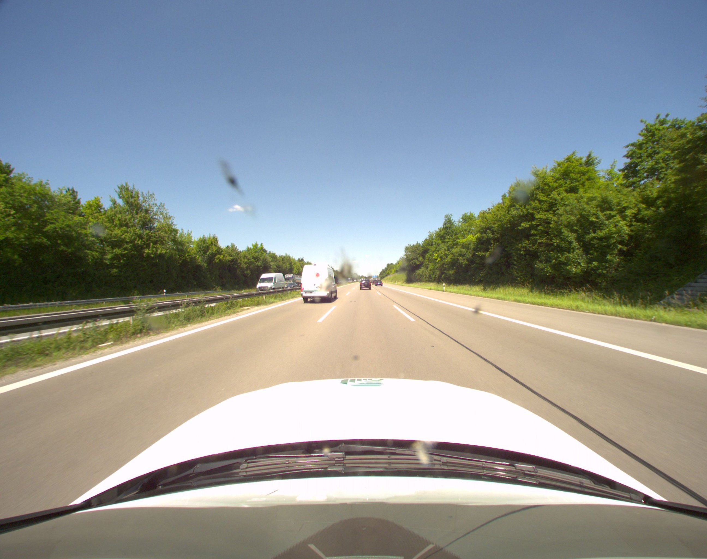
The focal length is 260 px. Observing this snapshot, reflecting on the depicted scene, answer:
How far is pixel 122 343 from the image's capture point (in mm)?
6694

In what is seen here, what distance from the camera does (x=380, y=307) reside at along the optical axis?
14477 millimetres

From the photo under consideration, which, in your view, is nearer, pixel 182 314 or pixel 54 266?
pixel 182 314

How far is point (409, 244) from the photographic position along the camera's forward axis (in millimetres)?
77525

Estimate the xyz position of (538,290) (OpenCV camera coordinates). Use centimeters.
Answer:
(1357, 96, 1991)

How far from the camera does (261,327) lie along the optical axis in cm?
880

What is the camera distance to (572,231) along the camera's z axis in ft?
54.9

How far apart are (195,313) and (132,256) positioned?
1252 inches

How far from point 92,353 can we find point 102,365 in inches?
65.3

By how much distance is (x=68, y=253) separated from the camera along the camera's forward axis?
27863 millimetres

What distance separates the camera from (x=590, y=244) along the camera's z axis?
1589 centimetres

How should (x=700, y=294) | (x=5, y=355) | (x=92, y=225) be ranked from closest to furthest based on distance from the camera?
(x=5, y=355)
(x=700, y=294)
(x=92, y=225)

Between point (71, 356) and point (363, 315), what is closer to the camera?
point (71, 356)

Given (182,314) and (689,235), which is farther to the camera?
(689,235)

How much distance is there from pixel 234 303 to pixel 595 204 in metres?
21.2

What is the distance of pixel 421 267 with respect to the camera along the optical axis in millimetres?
65116

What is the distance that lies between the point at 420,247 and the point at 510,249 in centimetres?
4053

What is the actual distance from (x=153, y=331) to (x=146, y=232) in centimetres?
3393

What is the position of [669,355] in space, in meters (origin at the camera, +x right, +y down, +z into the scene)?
(6.00, 1.47, 5.10)

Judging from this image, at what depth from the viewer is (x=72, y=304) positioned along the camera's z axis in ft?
75.7

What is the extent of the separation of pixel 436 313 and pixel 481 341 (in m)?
5.54

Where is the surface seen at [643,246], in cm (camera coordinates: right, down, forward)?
(1471, -159, 1367)

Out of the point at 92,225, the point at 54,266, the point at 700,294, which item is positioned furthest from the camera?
the point at 92,225
